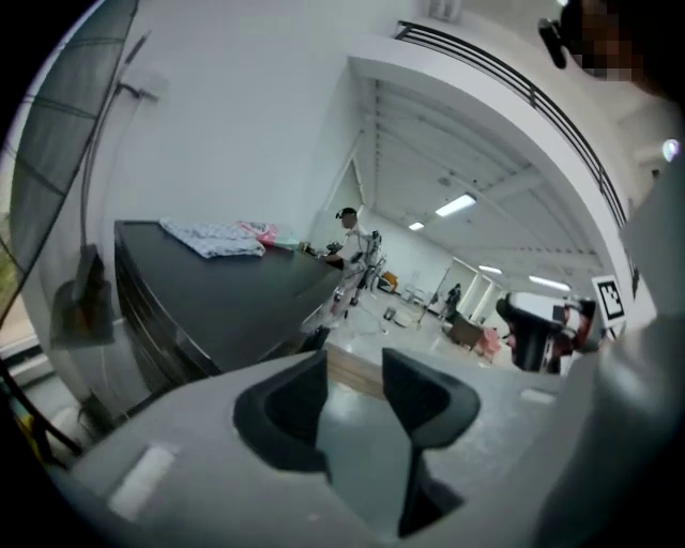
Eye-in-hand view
**Question:** distance the spot at pixel (396, 232) and the spot at pixel (446, 353)
(Unit: m) Tell me briefly.
**Answer:** Close to 3.39 m.

**Question:** Find any machine and give the pixel.
**Answer:** (213, 300)

**Question:** Is the spot at pixel (461, 246) more remote from the camera than the spot at pixel (472, 347)? (yes/no)
**Answer:** Yes.

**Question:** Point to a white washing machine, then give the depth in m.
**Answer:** This photo doesn't show any white washing machine.

